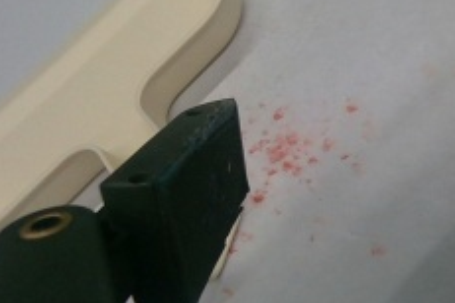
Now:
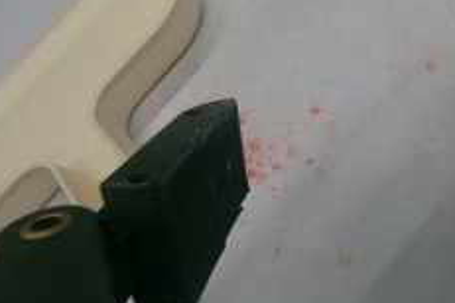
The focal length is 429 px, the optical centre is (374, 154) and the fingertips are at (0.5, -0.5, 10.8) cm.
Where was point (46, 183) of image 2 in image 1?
[92, 165]
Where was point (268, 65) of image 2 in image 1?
[306, 64]
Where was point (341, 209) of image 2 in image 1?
[375, 203]
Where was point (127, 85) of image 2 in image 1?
[171, 76]
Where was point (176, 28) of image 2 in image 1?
[219, 25]
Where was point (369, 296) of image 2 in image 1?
[400, 285]
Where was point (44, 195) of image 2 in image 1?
[89, 175]
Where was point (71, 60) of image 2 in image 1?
[115, 51]
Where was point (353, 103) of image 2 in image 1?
[388, 103]
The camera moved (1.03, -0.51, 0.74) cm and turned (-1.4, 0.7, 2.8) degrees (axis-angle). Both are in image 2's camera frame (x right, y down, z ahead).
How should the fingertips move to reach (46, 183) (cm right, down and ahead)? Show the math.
Match in image 1: (92, 165)
Lens distortion: small
Without the rotation = (92, 165) rotated by (1.4, -0.7, -2.8) degrees = (85, 169)
Disparity in x = 85 - 46 = 39 px
Pixels from centre = 85 - 374 = -289 px
Depth = (focal length · move right - pixels from centre · move ahead) / disparity = (429 · 1.03 - (-289) · 0.74) / 39 = (441.87 - (-213.86)) / 39 = 655.73 / 39 = 16.8 cm
Right of the camera ≈ -13.0 cm
Down from the camera ≈ 1.2 cm
Offset = (right, down, depth) - fingertips = (-13.0, 1.2, 16.8) - (0.5, -0.5, 10.8) = (-13.5, 1.7, 6.0) cm
If I closed now, would that point be between the fingertips? no
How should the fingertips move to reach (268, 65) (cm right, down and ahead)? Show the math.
Match in image 1: (306, 64)
Lens distortion: small
Without the rotation = (306, 64) rotated by (1.4, -0.7, -2.8) degrees = (296, 56)
Disparity in x = 296 - 268 = 28 px
Pixels from centre = 296 - 374 = -78 px
Depth = (focal length · move right - pixels from centre · move ahead) / disparity = (429 · 1.03 - (-78) · 0.74) / 28 = (441.87 - (-57.72)) / 28 = 499.59 / 28 = 17.8 cm
Right of the camera = (x - centre x) · depth / focal length = (268 - 374) · 17.8 / 429 = -4.4 cm
Down from the camera = (y - centre y) · depth / focal length = (65 - 154) · 17.8 / 429 = -3.7 cm
Offset = (right, down, depth) - fingertips = (-4.4, -3.7, 17.8) - (0.5, -0.5, 10.8) = (-4.9, -3.2, 7.0) cm
If I closed now, would that point be between the fingertips? no
